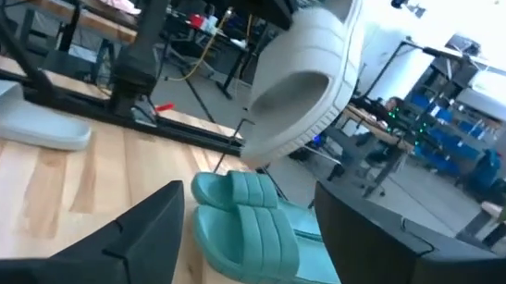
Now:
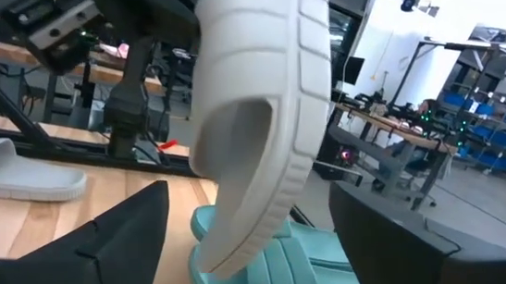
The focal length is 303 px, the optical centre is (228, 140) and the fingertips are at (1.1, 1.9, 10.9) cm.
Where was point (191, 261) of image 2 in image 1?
[195, 218]
